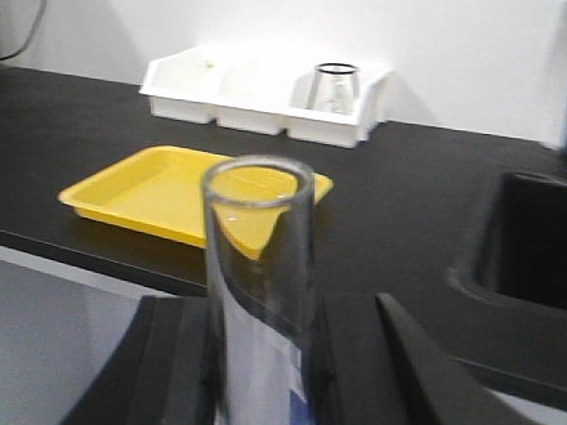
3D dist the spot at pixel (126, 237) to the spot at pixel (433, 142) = 0.6 m.
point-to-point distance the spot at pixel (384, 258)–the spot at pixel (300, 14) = 0.7 m.
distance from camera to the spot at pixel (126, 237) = 0.8 m.
